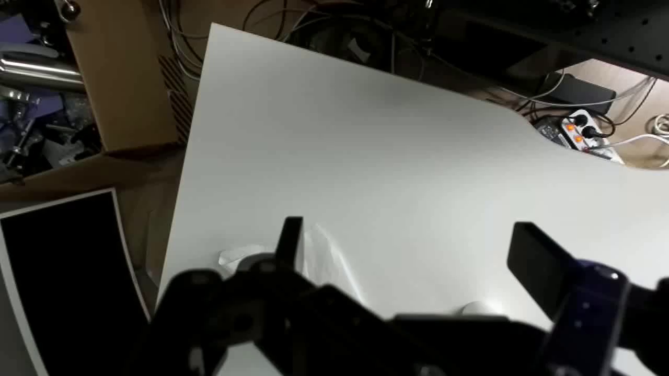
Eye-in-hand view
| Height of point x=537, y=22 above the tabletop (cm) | 6.6 |
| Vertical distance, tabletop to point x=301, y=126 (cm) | 0.0 |
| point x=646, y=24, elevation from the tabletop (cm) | 6.2 |
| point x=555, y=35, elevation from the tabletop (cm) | 6.6 |
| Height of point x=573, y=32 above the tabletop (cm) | 6.5 |
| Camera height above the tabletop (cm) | 58.9 |
